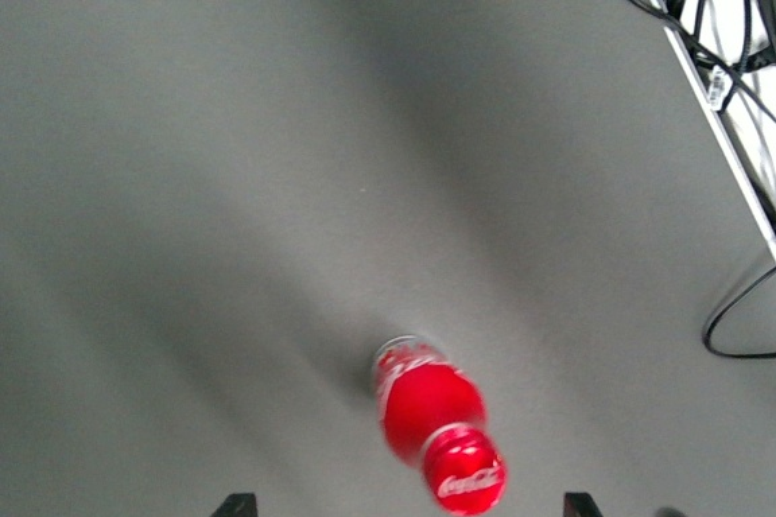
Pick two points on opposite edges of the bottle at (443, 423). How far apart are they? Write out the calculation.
True size ≈ 4.4 cm
Edges: (388, 442), (485, 409)
Size in pixels = √((485 - 388)² + (442 - 409)²) = 102 px
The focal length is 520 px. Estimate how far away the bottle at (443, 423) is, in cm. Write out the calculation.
Distance = focal length · true size / size in pixels = 520 · 4.4 / 102 = 22.4 cm
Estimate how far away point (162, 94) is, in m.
0.306
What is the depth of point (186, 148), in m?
0.312
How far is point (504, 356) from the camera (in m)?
0.367
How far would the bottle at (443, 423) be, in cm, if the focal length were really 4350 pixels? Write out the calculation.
Distance = focal length · true size / size in pixels = 4350 · 4.4 / 102 = 187.6 cm
